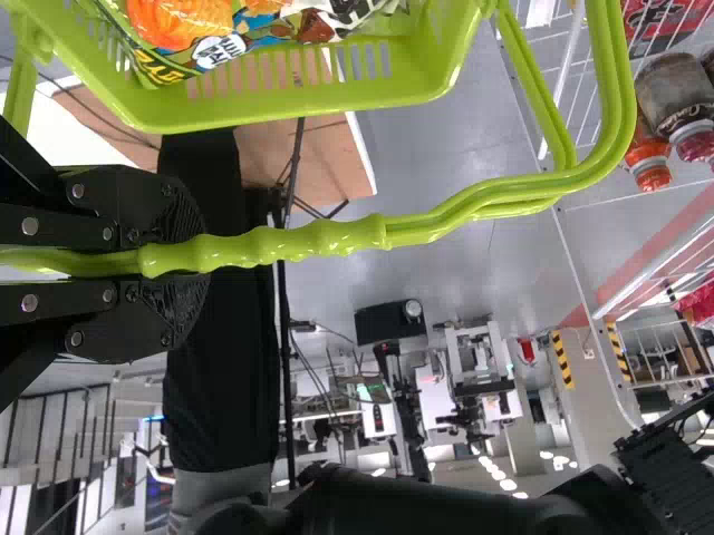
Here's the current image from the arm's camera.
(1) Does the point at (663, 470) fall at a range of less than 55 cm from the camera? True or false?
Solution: True
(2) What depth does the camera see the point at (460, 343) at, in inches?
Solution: Roughly 183.3 in.
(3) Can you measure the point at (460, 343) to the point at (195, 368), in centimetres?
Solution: That's roughly 387.7 cm.
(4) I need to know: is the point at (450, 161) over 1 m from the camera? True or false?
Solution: True
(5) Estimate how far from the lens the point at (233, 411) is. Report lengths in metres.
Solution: Estimated at 1.143 m.
